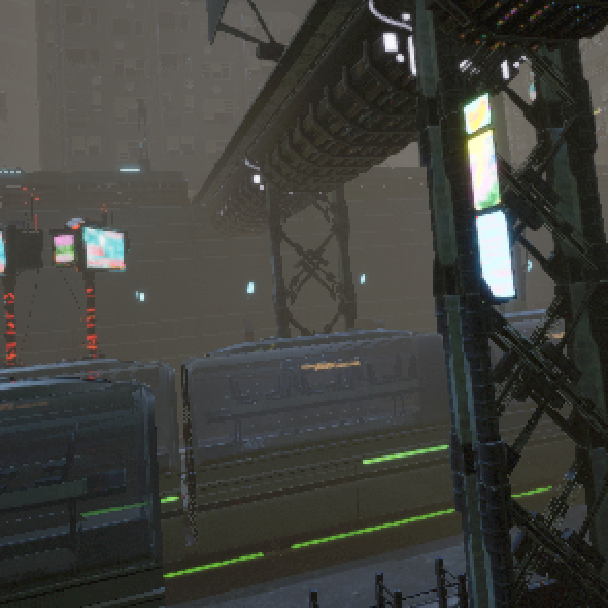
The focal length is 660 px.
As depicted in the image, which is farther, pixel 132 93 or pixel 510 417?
pixel 132 93

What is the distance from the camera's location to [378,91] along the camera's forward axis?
43.2 ft

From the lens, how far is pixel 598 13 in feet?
30.8

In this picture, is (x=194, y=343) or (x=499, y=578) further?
(x=194, y=343)

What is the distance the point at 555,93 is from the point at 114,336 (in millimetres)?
28154

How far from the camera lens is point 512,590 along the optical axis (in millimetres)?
10532

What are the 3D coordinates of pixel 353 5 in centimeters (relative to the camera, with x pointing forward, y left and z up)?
(1282, -102, 615)

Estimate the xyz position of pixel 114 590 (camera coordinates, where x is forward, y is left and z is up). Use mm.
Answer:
(11553, 2913, -4429)

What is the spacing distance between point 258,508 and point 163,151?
104ft

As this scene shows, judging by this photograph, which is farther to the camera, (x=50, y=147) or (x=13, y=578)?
(x=50, y=147)

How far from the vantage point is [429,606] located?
1452cm

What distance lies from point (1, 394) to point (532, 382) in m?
8.94

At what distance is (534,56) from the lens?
1094 centimetres

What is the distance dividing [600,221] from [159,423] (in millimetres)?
28580

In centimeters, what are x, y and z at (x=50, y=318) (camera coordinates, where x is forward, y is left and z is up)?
(3456, 1232, -44)

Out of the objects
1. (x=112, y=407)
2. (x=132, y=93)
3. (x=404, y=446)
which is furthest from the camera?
(x=132, y=93)

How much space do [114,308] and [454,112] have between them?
91.5 ft

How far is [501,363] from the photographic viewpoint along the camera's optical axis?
11761mm

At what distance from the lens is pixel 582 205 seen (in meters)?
11.3

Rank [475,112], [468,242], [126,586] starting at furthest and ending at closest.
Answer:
1. [126,586]
2. [468,242]
3. [475,112]

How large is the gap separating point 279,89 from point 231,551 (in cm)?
1310

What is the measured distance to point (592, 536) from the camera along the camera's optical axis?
12193 millimetres

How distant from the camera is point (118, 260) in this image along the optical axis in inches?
951
